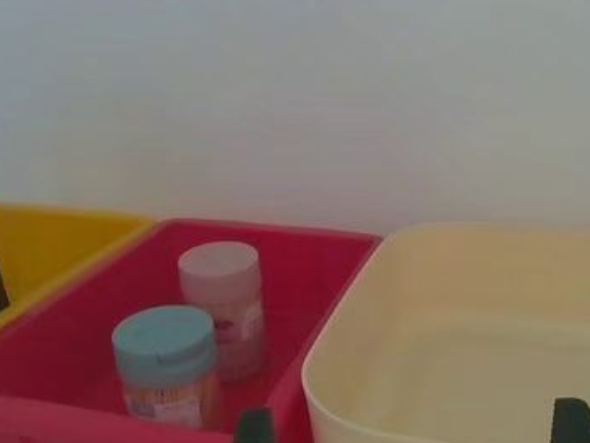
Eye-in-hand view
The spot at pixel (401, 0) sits 48 cm from the camera.
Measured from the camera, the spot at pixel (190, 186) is 59 cm away.
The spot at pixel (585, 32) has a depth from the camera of 44 cm.
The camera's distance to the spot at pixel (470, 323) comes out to 48 cm.
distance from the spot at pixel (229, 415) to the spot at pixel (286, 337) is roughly 9 cm
